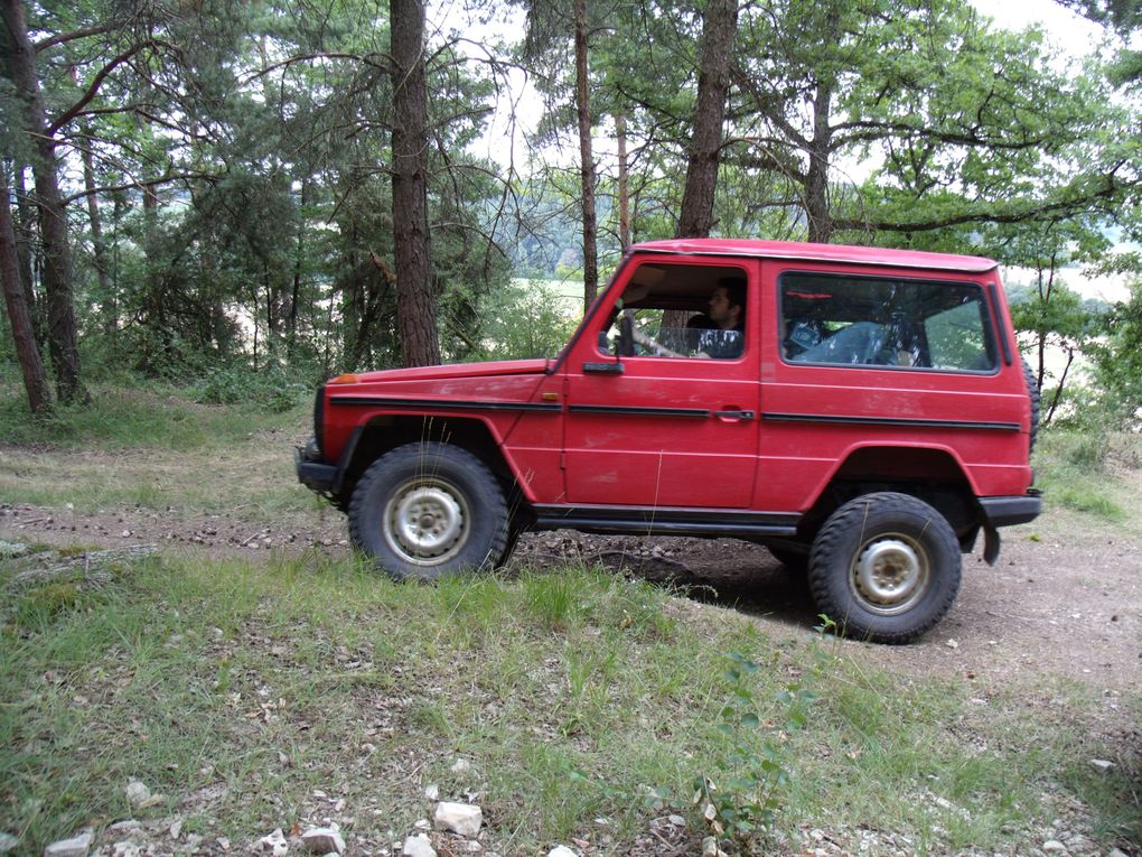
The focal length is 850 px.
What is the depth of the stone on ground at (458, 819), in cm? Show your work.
Endpoints: (433, 819), (483, 819)
Actual span ≈ 16.8 cm
Span in the image = 483 − 433 = 50 px
Distance from the camera = focal length × actual span / span in the image = 850 × 16.8 / 50 = 285.6 cm
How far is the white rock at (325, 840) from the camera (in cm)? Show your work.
Endpoints: (301, 845), (345, 845)
Actual span ≈ 14.0 cm
Span in the image = 345 − 301 = 44 px
Distance from the camera = focal length × actual span / span in the image = 850 × 14.0 / 44 = 270.5 cm
